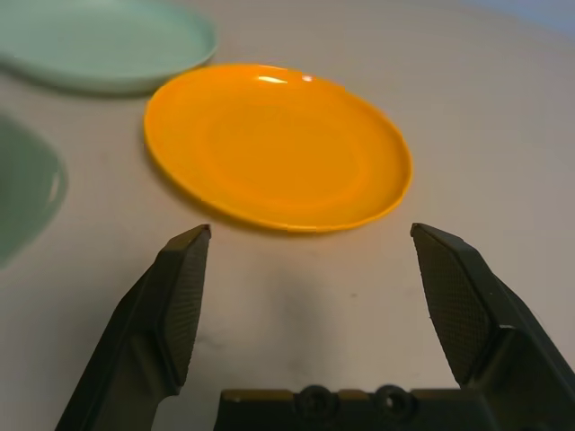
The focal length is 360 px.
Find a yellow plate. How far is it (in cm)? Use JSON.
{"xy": [276, 143], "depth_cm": 26.9}
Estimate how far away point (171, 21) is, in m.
0.364
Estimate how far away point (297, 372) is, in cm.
16.7
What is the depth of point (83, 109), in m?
0.258
